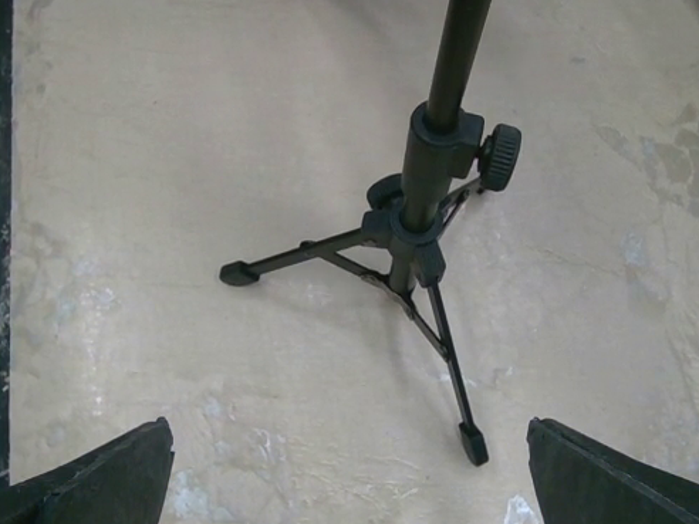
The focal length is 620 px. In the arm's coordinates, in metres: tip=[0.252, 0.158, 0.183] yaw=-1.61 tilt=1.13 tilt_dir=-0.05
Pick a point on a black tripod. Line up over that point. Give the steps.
Black tripod: pixel (412, 200)
Spot straight below the gripper: (342, 492)
Error right in the image ≈ 0.025 m
Error up in the image ≈ 0.097 m
Image right, in the arm's axes = (cos(yaw), sin(yaw)) = (cos(-1.61), sin(-1.61)) = (-0.039, -0.999)
Image up, in the arm's axes = (-sin(yaw), cos(yaw)) = (0.999, -0.039)
Move = error right × image right + error up × image up = 0.025 × (-0.039, -0.999) + 0.097 × (0.999, -0.039) = (0.096, -0.029) m
Target = tip + move = (0.252, 0.158) + (0.096, -0.029) = (0.348, 0.129) m
Distance to move = √(0.096² + (-0.029)²) = 0.100 m
Lined up before the move (within 0.02 m)? 0.100 ≥ 0.02, so no
